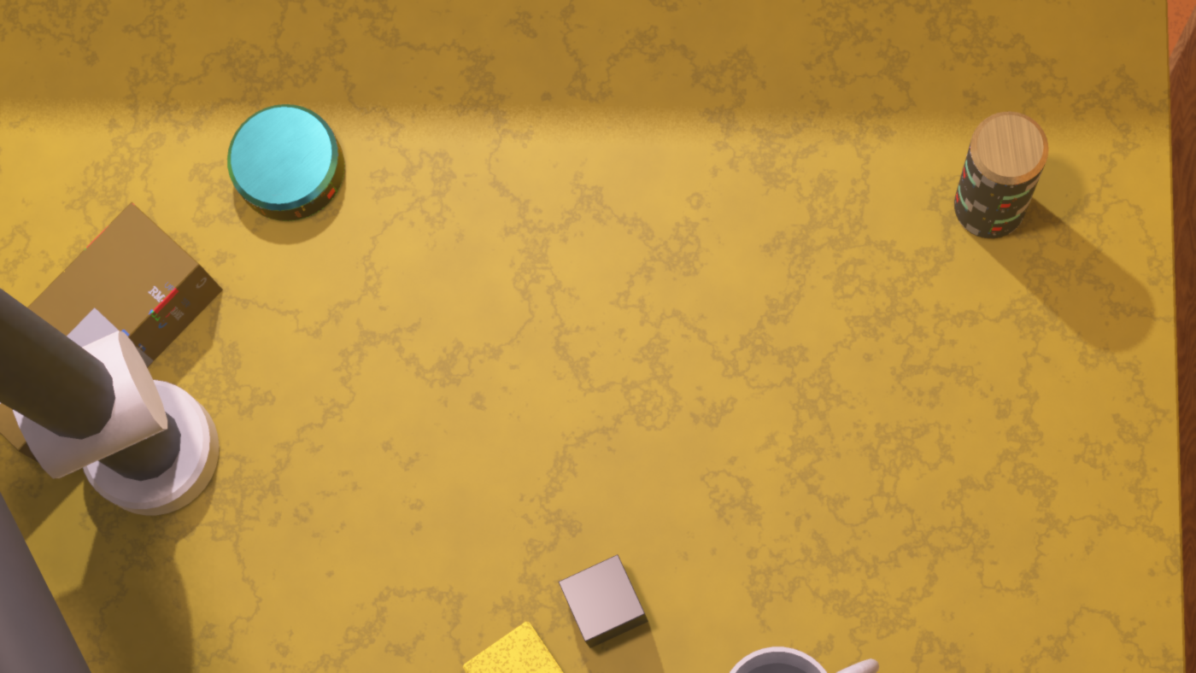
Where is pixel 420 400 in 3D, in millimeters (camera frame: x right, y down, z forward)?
(-132, 48, 1547)

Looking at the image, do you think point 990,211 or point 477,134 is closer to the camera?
point 990,211

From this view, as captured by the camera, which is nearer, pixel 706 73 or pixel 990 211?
pixel 990 211

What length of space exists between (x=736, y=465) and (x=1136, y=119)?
0.400 m

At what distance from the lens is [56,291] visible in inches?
59.69

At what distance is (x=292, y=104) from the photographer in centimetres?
158.1

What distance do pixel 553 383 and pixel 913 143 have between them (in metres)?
0.327

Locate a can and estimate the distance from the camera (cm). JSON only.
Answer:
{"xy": [285, 162], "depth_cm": 156.5}

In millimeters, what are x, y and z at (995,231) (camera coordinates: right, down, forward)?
(292, -77, 1523)

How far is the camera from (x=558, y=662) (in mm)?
1490

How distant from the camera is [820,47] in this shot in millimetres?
1593

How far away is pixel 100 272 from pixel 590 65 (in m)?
0.402

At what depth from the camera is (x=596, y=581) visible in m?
1.456

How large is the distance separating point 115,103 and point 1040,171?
714 millimetres

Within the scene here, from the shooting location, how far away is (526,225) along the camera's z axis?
1.575 metres

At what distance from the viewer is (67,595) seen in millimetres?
1530

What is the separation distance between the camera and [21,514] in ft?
5.079
